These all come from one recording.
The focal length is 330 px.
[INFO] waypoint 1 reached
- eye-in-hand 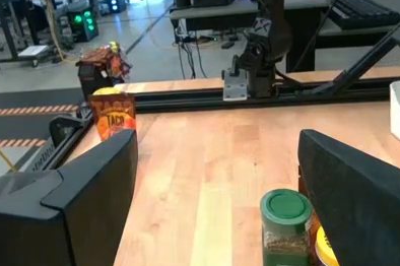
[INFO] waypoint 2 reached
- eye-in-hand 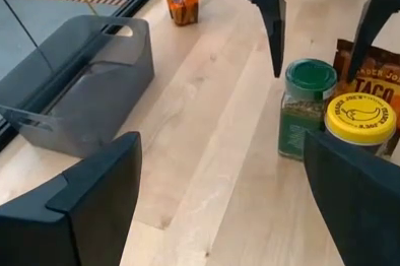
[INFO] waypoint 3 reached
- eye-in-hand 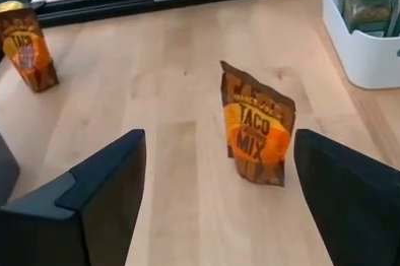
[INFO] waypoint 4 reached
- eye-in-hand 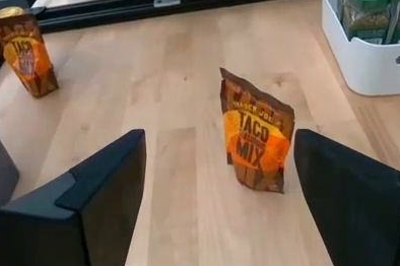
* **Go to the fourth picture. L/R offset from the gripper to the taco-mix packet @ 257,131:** right 2.0 inches
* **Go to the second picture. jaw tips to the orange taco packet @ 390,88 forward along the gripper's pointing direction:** 7.1 inches
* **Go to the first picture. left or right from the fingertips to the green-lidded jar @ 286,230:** right
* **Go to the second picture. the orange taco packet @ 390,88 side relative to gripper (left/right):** right
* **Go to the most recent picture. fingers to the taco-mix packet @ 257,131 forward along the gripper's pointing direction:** 6.4 inches
